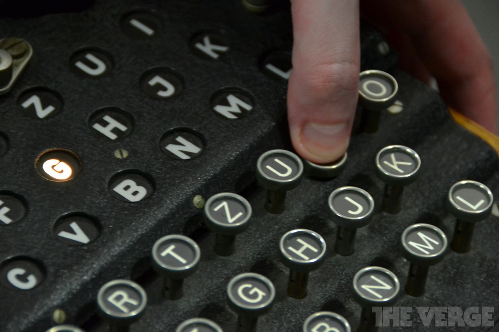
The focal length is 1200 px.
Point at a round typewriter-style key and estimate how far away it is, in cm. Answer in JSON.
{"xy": [421, 254], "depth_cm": 35.6}
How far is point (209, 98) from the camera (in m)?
0.386
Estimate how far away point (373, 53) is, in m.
0.407
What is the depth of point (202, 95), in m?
0.386
